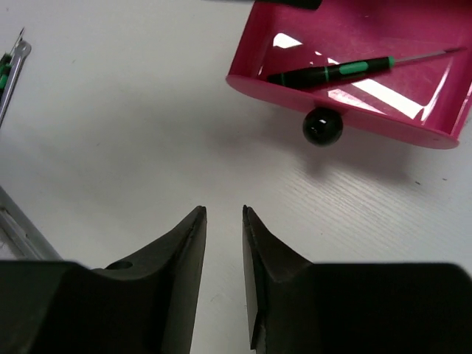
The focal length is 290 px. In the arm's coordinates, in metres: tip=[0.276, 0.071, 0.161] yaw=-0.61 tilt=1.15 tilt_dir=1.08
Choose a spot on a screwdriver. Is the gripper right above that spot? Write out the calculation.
Screwdriver: pixel (305, 77)
Going straight down, the gripper lands at: (267, 234)
Offset right in the image ≈ 0.045 m
Offset up in the image ≈ 0.121 m
Image right, in the arm's axes = (cos(yaw), sin(yaw)) = (cos(-0.61), sin(-0.61)) = (0.820, -0.573)
Image up, in the arm's axes = (-sin(yaw), cos(yaw)) = (0.573, 0.820)
Move = offset right × image right + offset up × image up = 0.045 × (0.820, -0.573) + 0.121 × (0.573, 0.820) = (0.106, 0.073) m
New position = tip + move = (0.276, 0.071) + (0.106, 0.073) = (0.382, 0.144) m
Length of the move = √(0.106² + 0.073²) = 0.129 m
Lined up (within 0.02 m)? 0.129 ≥ 0.02, so no
